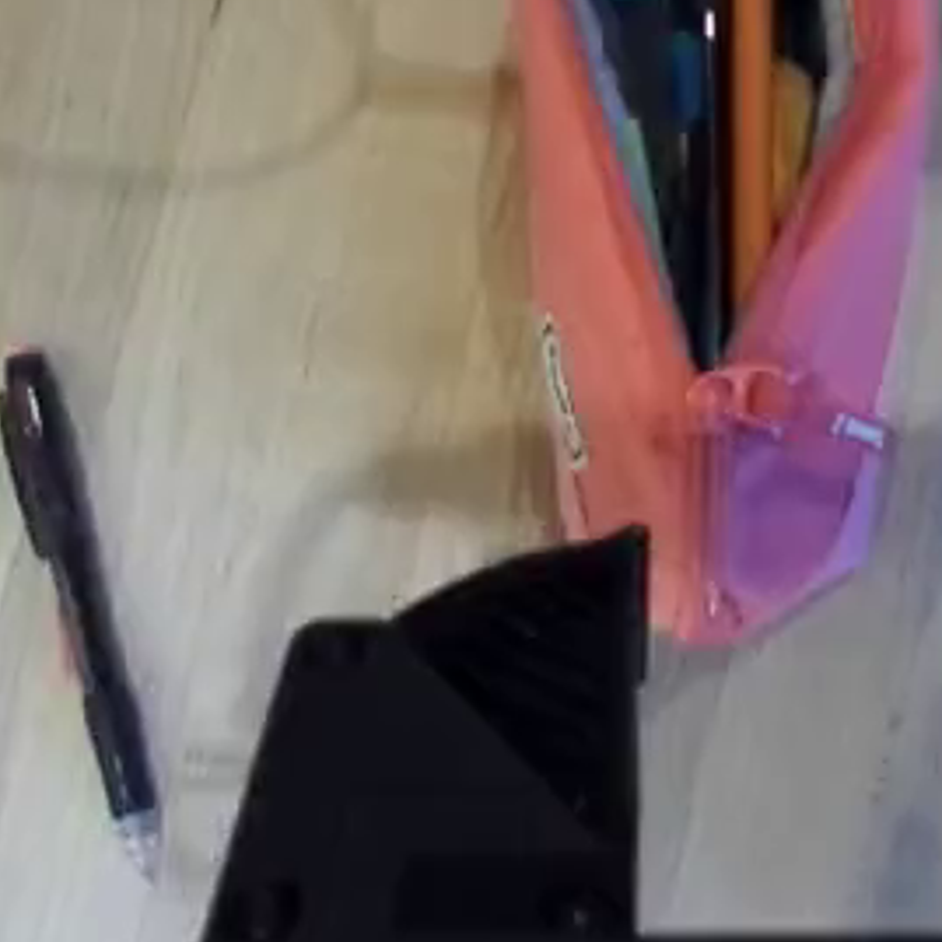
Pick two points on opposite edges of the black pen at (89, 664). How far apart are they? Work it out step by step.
Physical size ~ 14.1 cm
Endpoints: (18, 353), (136, 865)
Size in the image = sqrt((136 - 18)**2 + (865 - 353)**2) = 525 px
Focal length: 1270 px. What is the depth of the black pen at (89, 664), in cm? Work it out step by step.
Depth = focal length * physical size / size in the image = 1270 * 14.1 / 525 = 34.1 cm
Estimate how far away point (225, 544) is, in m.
0.348
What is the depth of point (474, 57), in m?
0.357
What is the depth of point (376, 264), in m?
0.353
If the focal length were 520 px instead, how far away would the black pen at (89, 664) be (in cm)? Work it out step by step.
Depth = focal length * physical size / size in the image = 520 * 14.1 / 525 = 14.0 cm
